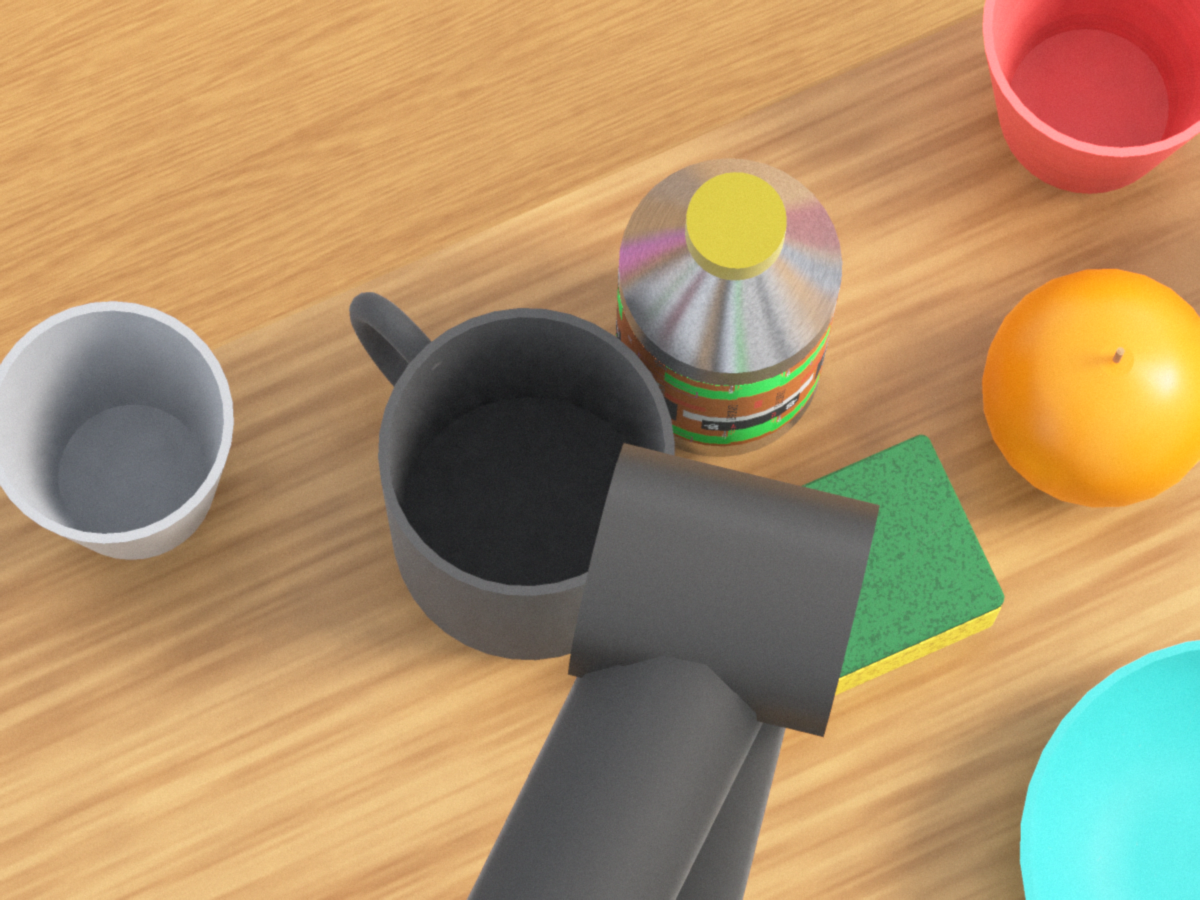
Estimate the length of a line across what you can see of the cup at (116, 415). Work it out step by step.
Physical size ≈ 8.2 cm
Edge pixels: (116, 557), (117, 302)
Size in pixels = √((117 - 116)² + (557 - 302)²) = 255 px
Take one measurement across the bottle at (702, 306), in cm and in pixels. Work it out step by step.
Physical size ≈ 6.7 cm
Edge pixels: (617, 301), (833, 314)
Size in pixels = √((833 - 617)² + (314 - 301)²) = 216 px
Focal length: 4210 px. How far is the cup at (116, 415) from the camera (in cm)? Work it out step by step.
Depth = focal length · physical size / size in pixels = 4210 · 8.2 / 255 = 135.4 cm
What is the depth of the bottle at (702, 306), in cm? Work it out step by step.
Depth = focal length · physical size / size in pixels = 4210 · 6.7 / 216 = 130.6 cm
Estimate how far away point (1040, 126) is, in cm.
134.4
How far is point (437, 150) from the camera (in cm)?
225.9
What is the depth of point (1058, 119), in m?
1.425
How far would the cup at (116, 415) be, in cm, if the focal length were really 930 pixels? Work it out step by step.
Depth = focal length · physical size / size in pixels = 930 · 8.2 / 255 = 29.9 cm
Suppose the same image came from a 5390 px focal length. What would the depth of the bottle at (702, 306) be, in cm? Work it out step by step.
Depth = focal length · physical size / size in pixels = 5390 · 6.7 / 216 = 167.2 cm
